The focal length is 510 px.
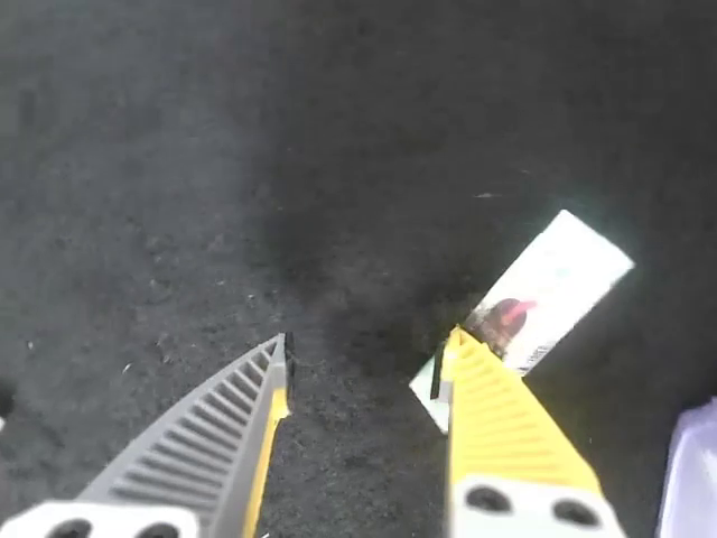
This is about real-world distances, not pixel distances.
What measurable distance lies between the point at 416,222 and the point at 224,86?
5.7 centimetres

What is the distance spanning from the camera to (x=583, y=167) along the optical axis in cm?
12.6

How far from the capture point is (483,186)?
5.04 inches

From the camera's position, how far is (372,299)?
142 mm

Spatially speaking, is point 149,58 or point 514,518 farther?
point 149,58

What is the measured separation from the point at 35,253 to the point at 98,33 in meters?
0.060

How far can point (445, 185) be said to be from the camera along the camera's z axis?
0.419ft

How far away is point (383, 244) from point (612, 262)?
0.061m

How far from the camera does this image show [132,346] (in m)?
0.148

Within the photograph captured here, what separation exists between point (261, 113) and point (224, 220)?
0.029m

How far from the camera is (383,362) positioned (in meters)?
0.151

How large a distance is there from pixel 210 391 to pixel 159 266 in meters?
0.044

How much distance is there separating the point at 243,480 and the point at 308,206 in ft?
0.218

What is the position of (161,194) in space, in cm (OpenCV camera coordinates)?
(-4.6, -1.7, 12.7)

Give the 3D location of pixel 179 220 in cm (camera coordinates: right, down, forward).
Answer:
(-4.2, -1.1, 13.0)

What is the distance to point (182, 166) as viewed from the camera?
124mm

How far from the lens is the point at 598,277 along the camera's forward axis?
0.454 feet

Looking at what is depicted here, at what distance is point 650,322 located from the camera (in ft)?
0.474

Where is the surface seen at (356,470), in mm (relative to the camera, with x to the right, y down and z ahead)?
(4, 68, 166)

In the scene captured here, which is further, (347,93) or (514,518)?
(347,93)
